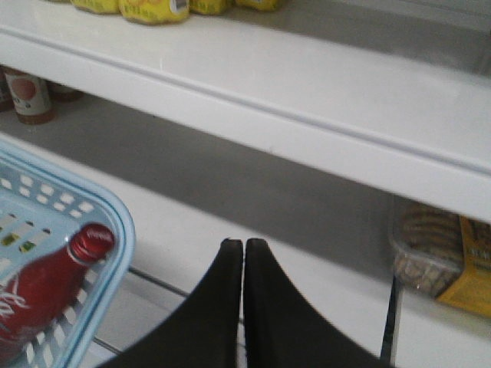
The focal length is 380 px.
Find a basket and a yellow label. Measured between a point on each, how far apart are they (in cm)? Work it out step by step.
Basket: pixel (47, 202), depth: about 37.6 cm
Yellow label: pixel (150, 11), depth: about 37.9 cm
Offset across the image: about 21.5 cm
Depth offset = 37.9 - 37.6 = 0.3 cm
Straight-line distance = sqrt(offset across the image^2 + depth offset^2) = sqrt(21.5^2 + 0.3^2) = 21.5 cm
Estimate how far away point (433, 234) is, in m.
0.491
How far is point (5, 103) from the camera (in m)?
0.766
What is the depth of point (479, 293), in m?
0.457
